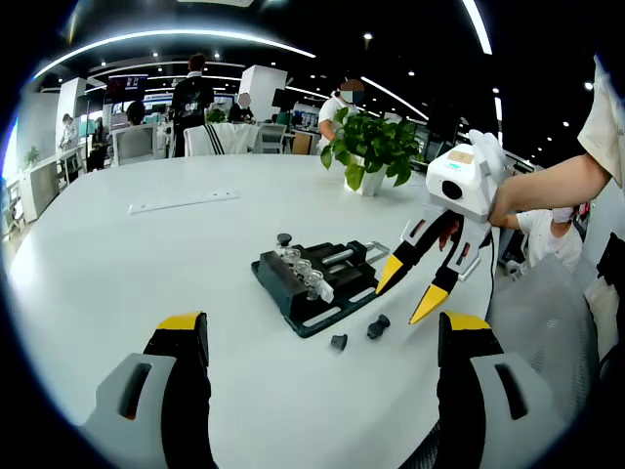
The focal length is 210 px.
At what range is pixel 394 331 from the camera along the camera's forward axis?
23.2 centimetres

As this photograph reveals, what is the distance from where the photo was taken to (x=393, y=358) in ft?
0.640

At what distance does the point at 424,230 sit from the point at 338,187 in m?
0.605

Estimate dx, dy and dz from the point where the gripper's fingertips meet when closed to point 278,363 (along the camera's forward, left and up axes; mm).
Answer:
(57, 44, -78)

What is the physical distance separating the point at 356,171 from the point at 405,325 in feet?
1.810

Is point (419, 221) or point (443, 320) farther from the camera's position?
point (419, 221)

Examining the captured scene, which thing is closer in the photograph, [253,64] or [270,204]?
[270,204]

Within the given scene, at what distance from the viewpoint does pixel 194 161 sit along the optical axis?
82.6 cm

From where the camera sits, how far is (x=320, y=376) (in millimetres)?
168

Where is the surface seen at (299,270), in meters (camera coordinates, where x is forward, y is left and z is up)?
(0.241, 0.024, -0.050)

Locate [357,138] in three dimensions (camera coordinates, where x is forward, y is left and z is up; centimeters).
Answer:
(66.7, -13.4, 31.1)

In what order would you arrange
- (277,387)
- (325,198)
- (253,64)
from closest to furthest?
(277,387) < (325,198) < (253,64)

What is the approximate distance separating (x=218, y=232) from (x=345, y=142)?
53.7 centimetres

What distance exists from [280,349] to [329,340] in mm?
57

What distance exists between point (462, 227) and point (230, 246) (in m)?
0.342

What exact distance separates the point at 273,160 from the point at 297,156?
0.928 ft

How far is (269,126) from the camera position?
305.6cm

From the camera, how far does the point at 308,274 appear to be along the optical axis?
0.768 ft

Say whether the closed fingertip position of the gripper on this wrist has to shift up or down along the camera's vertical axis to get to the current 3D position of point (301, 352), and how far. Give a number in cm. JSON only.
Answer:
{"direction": "down", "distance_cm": 7.4}

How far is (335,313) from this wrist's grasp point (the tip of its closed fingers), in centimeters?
14.0

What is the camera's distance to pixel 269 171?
0.835 m

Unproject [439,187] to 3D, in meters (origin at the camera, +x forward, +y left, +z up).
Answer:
(0.176, -0.118, 0.040)

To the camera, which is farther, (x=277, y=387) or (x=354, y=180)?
(x=354, y=180)

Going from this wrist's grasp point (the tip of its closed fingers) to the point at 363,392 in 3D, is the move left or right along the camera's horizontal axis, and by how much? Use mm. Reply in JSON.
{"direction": "right", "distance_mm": 41}

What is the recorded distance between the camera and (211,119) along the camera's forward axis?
2.641 meters

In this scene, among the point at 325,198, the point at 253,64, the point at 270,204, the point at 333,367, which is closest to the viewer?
the point at 333,367

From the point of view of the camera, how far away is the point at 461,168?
147mm
